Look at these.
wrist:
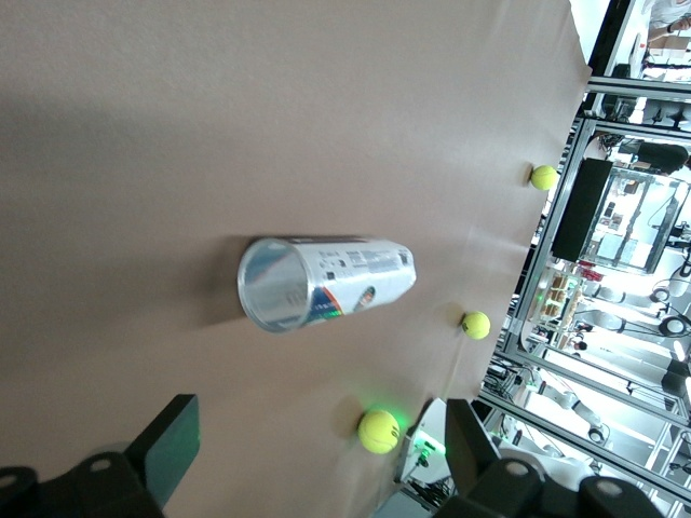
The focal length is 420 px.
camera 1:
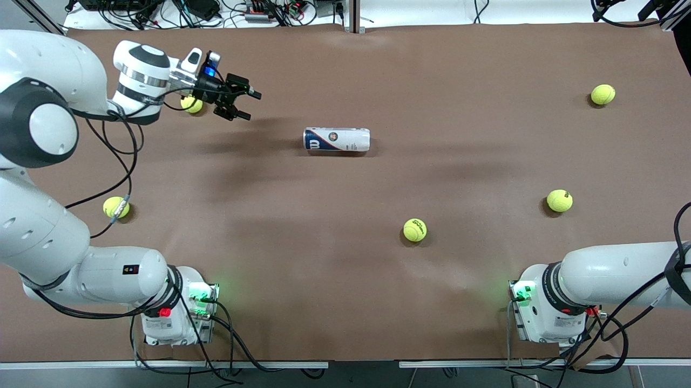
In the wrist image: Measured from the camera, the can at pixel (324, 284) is 14 in away.
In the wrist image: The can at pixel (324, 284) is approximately 3 in in width.
